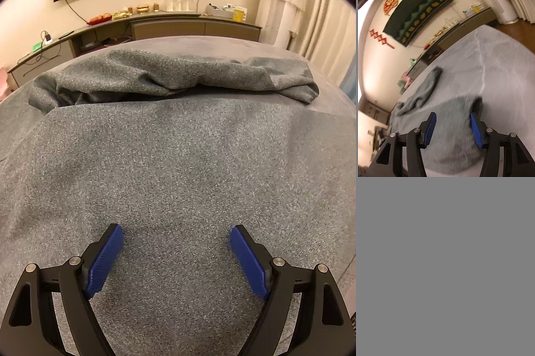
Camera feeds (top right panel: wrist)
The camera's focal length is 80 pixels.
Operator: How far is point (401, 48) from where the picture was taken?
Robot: 169.9 cm from the camera.
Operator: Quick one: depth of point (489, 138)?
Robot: Depth: 5.8 cm.
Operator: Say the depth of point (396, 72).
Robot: Depth: 224.0 cm.
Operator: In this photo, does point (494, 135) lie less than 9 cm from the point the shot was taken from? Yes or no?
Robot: yes
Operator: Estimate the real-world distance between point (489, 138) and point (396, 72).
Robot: The distance is about 276.2 cm.
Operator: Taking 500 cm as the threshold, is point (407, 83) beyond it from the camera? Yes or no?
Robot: no
